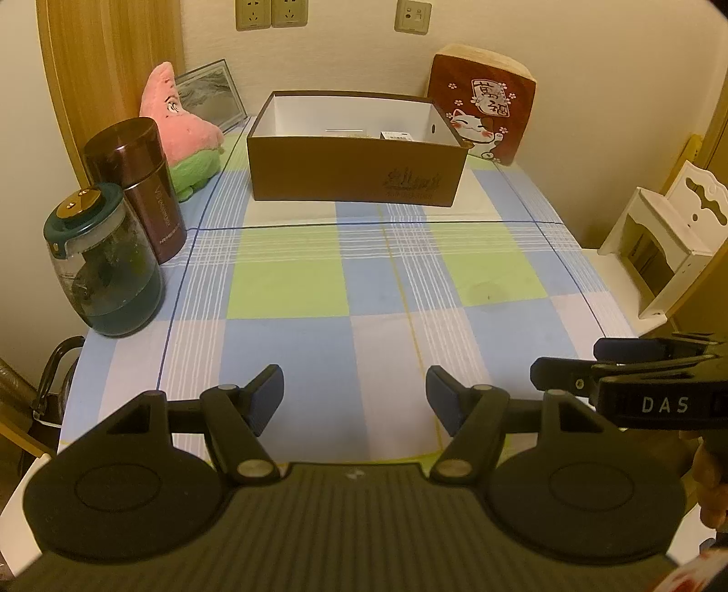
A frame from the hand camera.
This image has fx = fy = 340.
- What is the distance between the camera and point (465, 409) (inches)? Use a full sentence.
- The distance between the camera and point (465, 409) comes out to 3.7 in.
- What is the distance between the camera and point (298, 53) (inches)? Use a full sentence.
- The distance between the camera and point (298, 53) comes out to 26.4 in.
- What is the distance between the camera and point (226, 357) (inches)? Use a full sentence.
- The distance between the camera and point (226, 357) comes out to 13.7 in.
